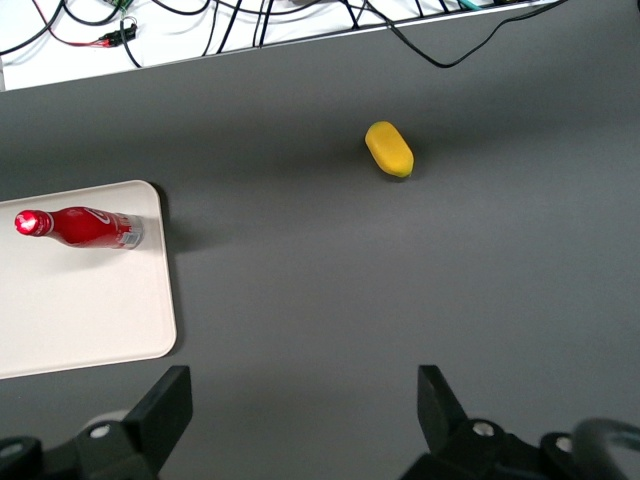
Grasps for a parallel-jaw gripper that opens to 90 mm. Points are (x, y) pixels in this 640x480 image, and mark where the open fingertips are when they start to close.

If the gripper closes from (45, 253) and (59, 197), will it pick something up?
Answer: Yes

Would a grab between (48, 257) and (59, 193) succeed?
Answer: Yes

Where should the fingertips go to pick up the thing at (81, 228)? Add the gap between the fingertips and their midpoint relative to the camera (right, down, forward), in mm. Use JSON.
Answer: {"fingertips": [[51, 245], [59, 205]], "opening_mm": 46, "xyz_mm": [-304, -17, 431]}

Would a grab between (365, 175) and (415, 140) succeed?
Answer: Yes

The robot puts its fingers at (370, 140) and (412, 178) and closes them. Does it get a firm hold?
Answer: No

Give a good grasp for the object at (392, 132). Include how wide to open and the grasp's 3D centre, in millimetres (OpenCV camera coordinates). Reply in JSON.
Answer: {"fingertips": [[357, 150], [419, 157]], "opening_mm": 89, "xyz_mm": [91, -124, 554]}

